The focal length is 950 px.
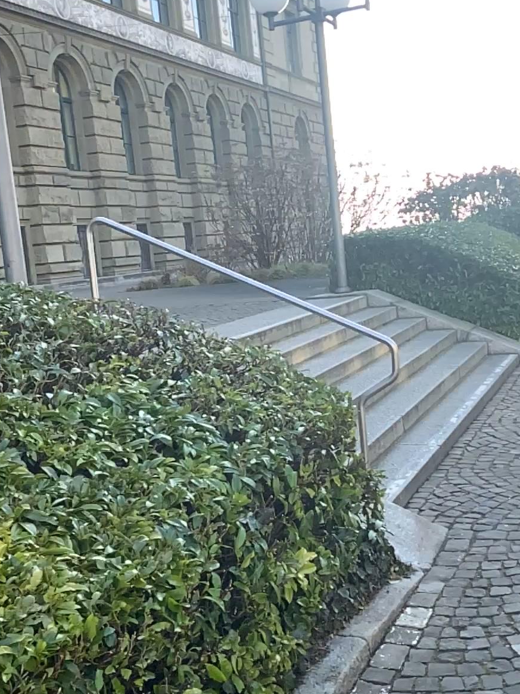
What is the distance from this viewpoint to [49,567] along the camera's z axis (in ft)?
7.56

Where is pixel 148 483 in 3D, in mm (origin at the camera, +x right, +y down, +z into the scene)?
(-341, 415, 2919)

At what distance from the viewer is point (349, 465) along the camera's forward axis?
13.8 feet

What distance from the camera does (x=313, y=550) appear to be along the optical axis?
3557mm

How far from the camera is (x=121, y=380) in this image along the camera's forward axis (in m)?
3.55

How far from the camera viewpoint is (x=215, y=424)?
357cm

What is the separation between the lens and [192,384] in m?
3.80

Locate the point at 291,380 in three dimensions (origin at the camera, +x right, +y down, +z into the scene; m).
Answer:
(0.14, 0.15, 4.27)

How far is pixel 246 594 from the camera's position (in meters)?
3.03

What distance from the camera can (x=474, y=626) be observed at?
3.78m

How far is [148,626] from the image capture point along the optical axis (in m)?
2.46

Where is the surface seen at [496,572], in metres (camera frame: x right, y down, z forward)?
(1.08, 1.02, 4.31)
